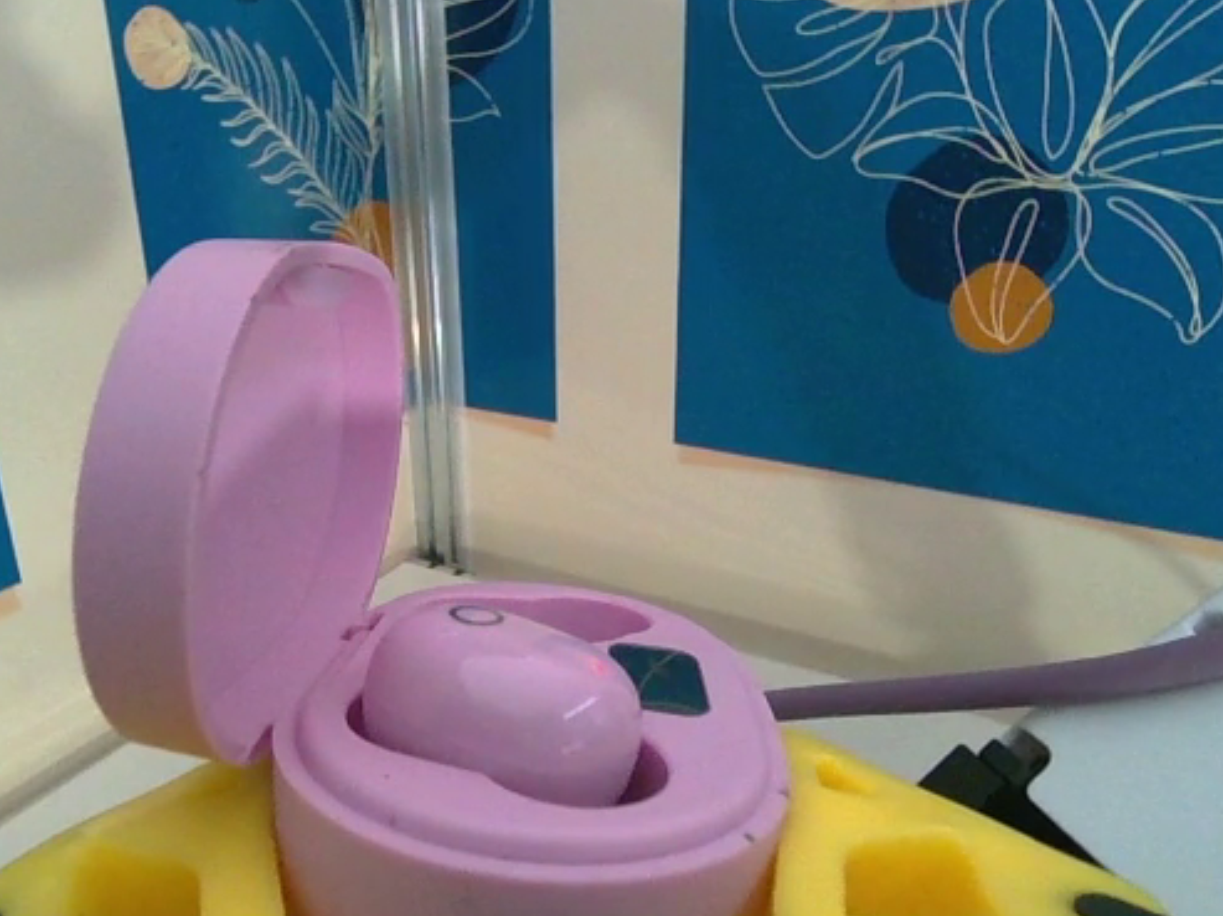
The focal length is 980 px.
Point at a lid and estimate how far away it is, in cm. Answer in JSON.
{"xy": [246, 430], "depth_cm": 8.3}
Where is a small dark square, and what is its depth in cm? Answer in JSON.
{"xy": [671, 683], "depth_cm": 8.3}
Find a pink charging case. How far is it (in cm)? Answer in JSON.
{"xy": [465, 902], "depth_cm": 5.7}
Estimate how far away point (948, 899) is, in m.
0.066
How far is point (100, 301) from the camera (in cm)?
61.5
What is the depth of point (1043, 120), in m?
0.593
